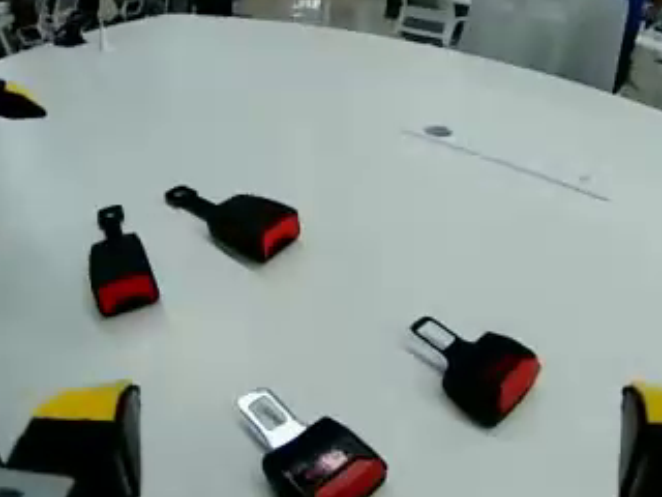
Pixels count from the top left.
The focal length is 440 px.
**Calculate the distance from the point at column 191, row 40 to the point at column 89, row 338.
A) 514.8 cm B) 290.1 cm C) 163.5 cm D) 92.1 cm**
D)

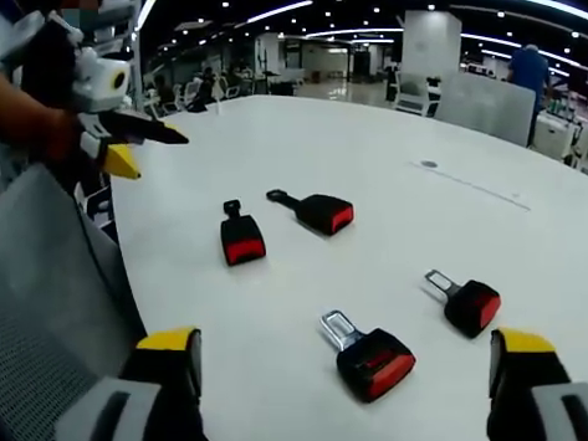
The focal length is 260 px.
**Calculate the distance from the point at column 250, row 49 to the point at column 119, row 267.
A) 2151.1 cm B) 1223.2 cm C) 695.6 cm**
C)

